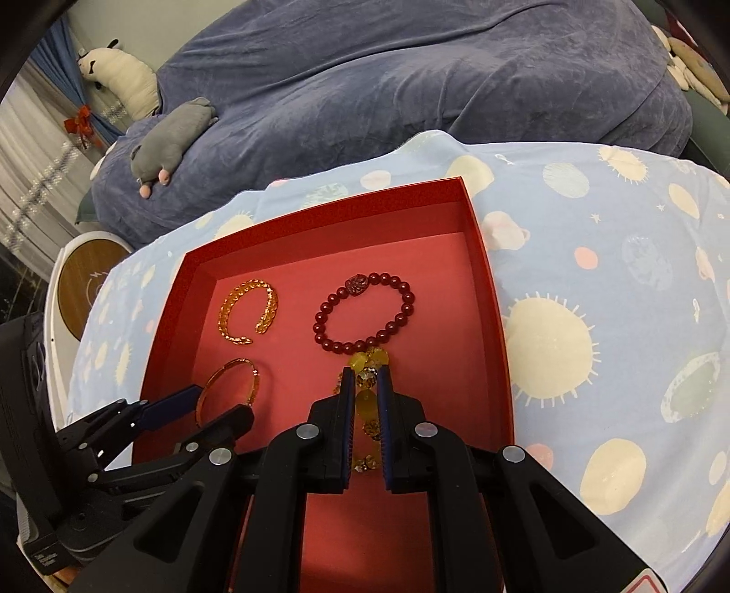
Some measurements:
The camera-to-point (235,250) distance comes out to 0.219 m.
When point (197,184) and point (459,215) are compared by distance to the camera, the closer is point (459,215).
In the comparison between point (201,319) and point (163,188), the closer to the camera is point (201,319).
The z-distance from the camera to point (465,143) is 0.576 m.
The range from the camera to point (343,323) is 0.188 m.
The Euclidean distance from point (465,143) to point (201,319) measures 0.664 m.
